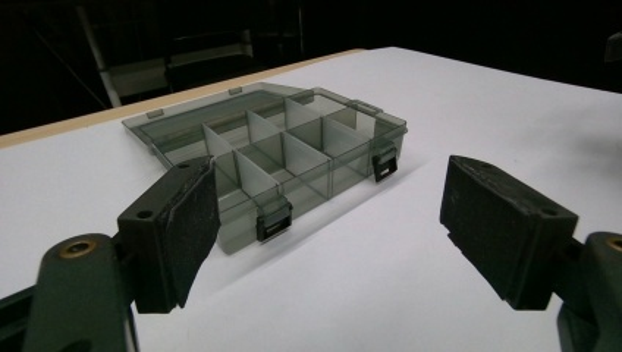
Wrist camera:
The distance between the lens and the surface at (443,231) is 24 cm.
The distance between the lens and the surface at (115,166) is 32 cm.
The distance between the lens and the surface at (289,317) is 18 cm.
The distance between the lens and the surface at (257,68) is 123 cm.
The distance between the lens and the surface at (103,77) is 139 cm.
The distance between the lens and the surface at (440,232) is 24 cm.
